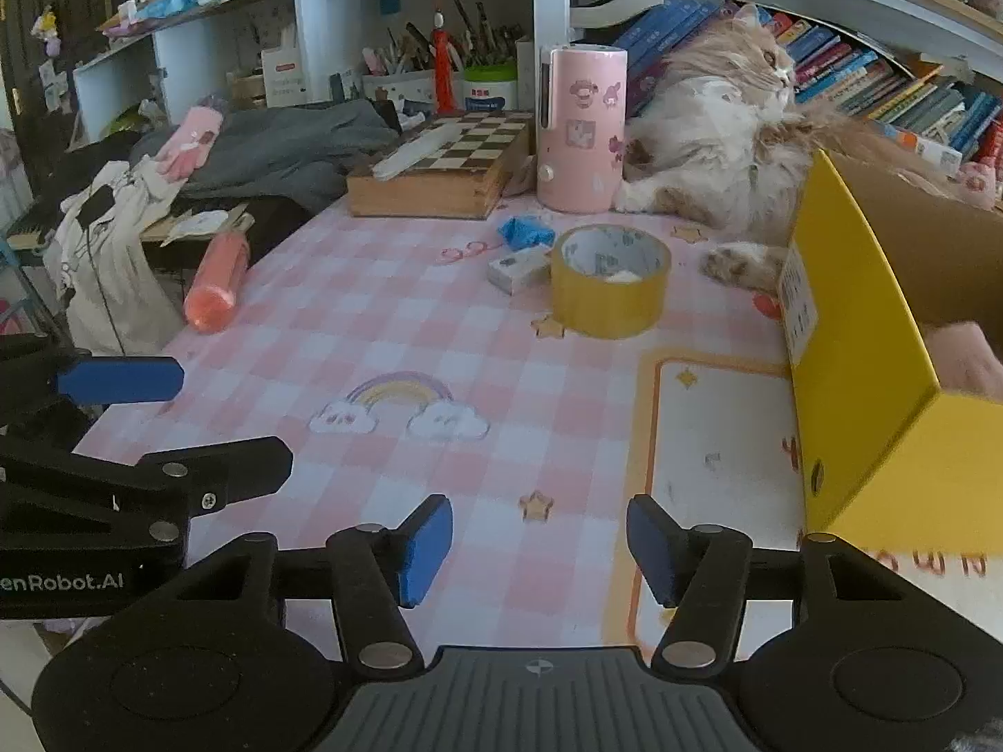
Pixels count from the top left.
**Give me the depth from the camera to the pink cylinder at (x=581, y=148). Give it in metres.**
I'd estimate 0.438 metres.

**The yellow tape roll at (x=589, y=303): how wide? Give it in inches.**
3.0 inches, roughly.

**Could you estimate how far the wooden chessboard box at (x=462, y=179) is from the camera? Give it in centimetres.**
It's about 44.9 centimetres away.

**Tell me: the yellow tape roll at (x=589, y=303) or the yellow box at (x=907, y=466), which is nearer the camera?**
The yellow box is nearer the lens.

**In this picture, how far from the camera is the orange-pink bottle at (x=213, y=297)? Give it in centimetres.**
It's about 33.0 centimetres away.

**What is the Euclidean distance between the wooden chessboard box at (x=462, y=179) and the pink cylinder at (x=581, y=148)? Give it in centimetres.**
About 11.3 centimetres.

